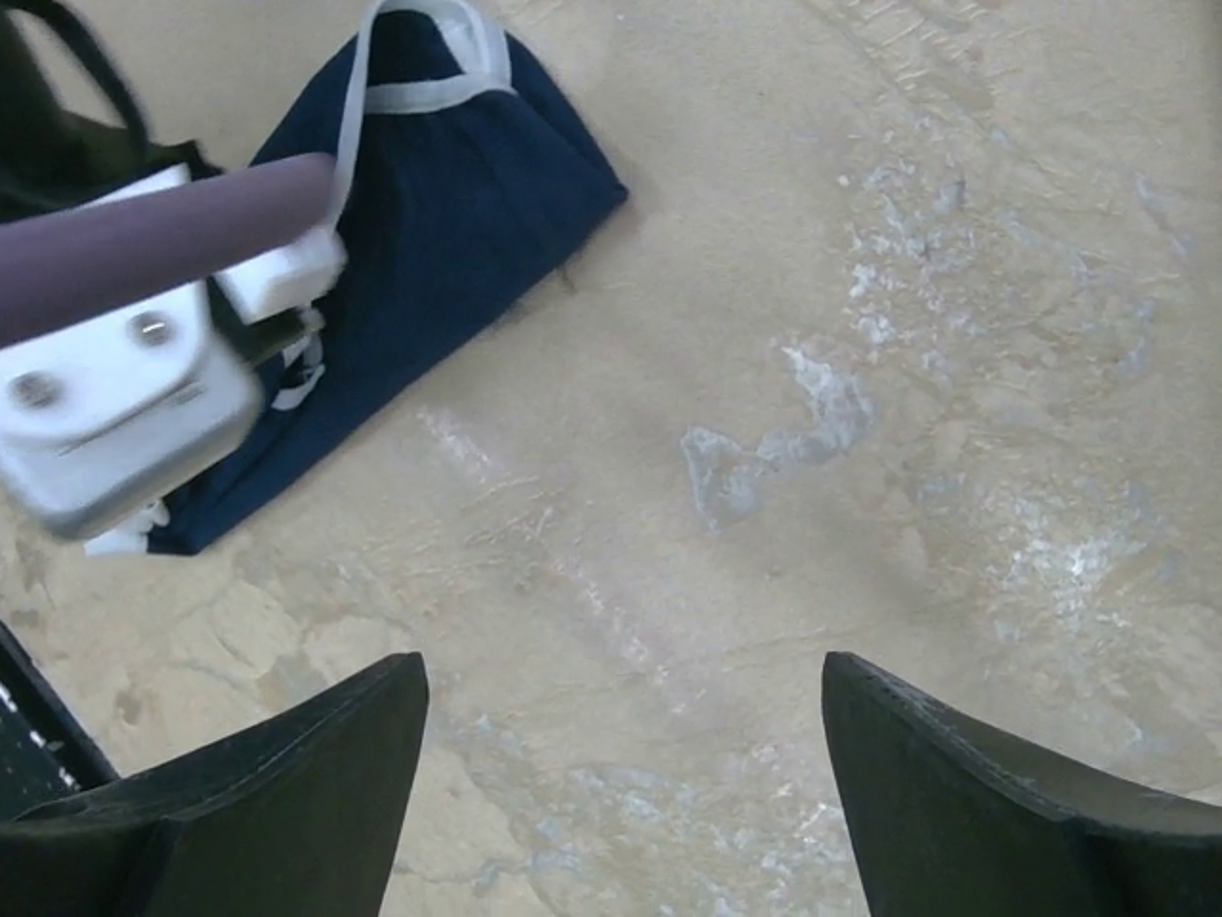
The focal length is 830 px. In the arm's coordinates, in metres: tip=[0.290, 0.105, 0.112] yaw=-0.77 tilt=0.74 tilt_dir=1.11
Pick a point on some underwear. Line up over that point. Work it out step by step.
Underwear: pixel (457, 191)
Spot straight below the gripper: (713, 577)
Error right in the image ≈ -0.071 m
Error up in the image ≈ 0.114 m
Image right, in the arm's axes = (cos(yaw), sin(yaw)) = (cos(-0.77), sin(-0.77)) = (0.718, -0.696)
Image up, in the arm's axes = (-sin(yaw), cos(yaw)) = (0.696, 0.718)
Move = error right × image right + error up × image up = -0.071 × (0.718, -0.696) + 0.114 × (0.696, 0.718) = (0.028, 0.131) m
Target = tip + move = (0.290, 0.105) + (0.028, 0.131) = (0.318, 0.236) m
Length of the move = √(0.028² + 0.131²) = 0.134 m
Lined up before moving (within 0.02 m)? 0.134 ≥ 0.02, so no
